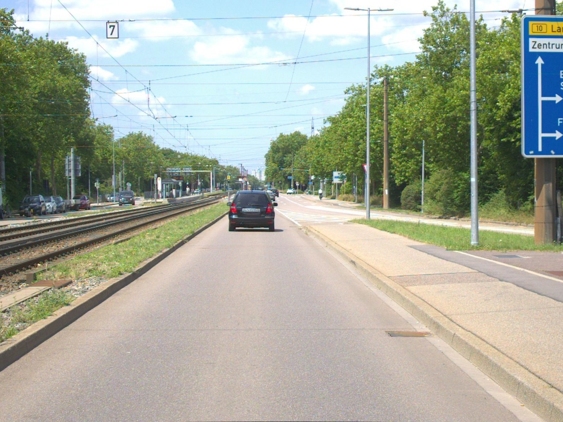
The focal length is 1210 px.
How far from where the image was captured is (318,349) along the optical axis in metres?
11.6

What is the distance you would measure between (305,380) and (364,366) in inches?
37.5

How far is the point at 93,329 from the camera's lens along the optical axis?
1295 cm

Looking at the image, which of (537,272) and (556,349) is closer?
(556,349)

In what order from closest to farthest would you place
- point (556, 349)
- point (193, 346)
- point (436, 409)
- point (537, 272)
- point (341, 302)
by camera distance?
point (436, 409)
point (556, 349)
point (193, 346)
point (341, 302)
point (537, 272)

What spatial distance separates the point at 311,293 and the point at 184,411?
31.7ft

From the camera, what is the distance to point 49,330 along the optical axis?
1189 cm

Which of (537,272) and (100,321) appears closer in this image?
(100,321)

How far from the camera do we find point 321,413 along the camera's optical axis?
8222mm

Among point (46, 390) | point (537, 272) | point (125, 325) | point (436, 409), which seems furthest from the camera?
point (537, 272)

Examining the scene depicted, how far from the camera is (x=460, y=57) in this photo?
7672 centimetres

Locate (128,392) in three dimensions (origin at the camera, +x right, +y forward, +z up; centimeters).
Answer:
(-114, 903, -135)

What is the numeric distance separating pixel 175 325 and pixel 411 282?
18.0 feet

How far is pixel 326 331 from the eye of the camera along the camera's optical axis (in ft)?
42.9

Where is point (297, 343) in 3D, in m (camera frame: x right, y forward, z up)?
(0.16, 12.00, -1.31)

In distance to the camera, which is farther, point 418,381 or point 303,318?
point 303,318

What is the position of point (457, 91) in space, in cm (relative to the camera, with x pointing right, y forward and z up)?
(1061, 7240, 714)

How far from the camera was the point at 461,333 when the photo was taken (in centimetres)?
1192

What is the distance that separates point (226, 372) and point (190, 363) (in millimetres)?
700

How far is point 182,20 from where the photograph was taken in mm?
29687

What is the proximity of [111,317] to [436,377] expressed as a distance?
5.52m

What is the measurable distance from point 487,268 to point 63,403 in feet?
40.9

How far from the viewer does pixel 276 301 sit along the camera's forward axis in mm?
16770
